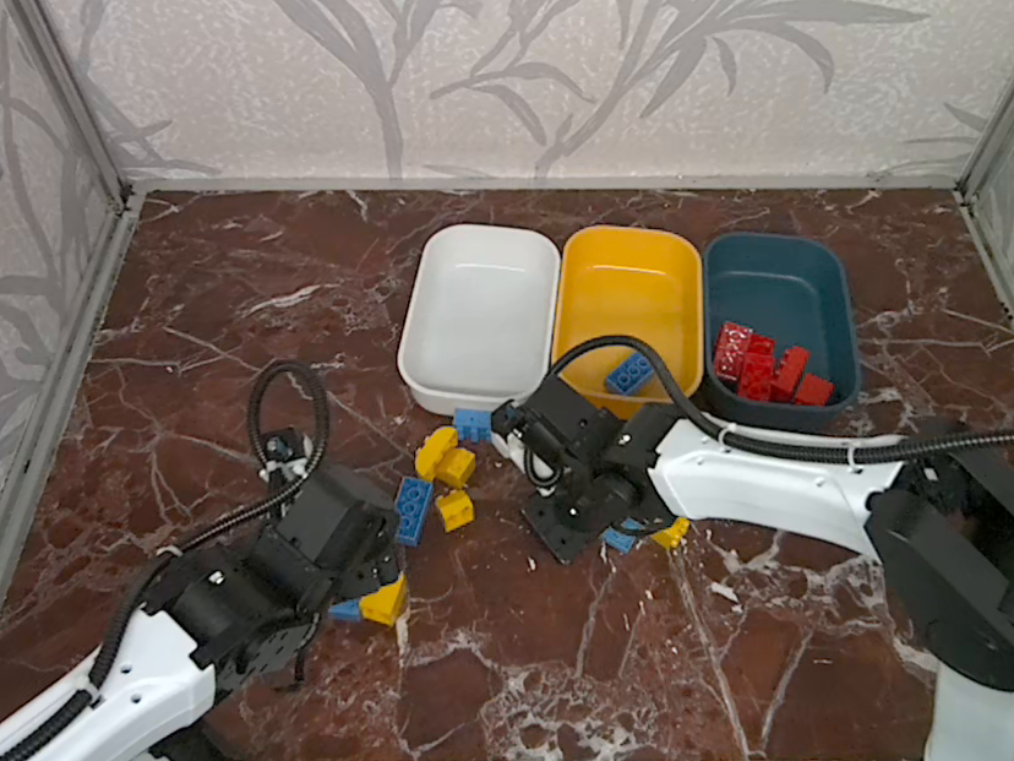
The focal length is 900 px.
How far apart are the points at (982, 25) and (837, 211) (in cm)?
28.0
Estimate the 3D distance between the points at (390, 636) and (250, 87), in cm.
68.8
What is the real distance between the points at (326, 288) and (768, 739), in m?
0.683
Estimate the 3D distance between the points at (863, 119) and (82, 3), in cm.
98.8
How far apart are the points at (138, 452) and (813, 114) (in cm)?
92.7
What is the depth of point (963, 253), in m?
1.161
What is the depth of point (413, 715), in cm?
81.2
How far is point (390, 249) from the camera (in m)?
1.165
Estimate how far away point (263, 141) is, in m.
1.220
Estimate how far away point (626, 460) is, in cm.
65.8
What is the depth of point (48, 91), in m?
1.098
